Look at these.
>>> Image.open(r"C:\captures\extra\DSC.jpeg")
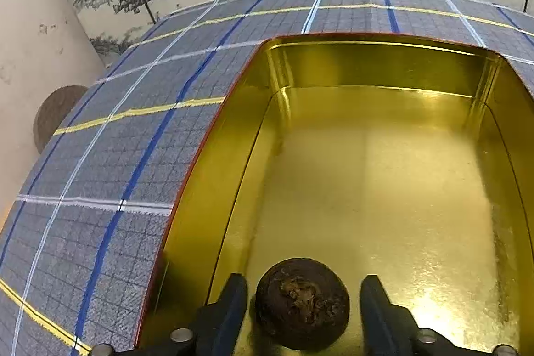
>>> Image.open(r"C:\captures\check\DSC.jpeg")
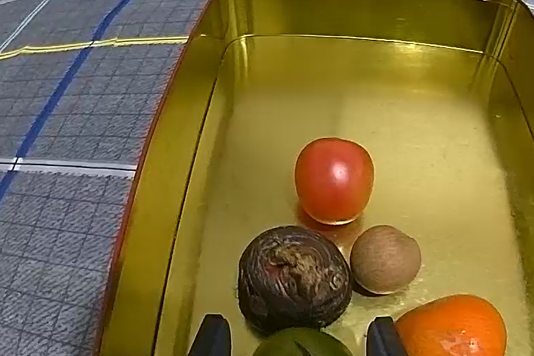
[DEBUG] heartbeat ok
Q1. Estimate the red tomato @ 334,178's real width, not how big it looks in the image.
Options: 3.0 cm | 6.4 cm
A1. 3.0 cm

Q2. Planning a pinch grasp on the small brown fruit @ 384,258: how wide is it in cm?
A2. 2.6 cm

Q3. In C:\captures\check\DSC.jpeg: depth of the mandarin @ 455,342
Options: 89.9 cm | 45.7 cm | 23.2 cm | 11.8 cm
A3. 11.8 cm

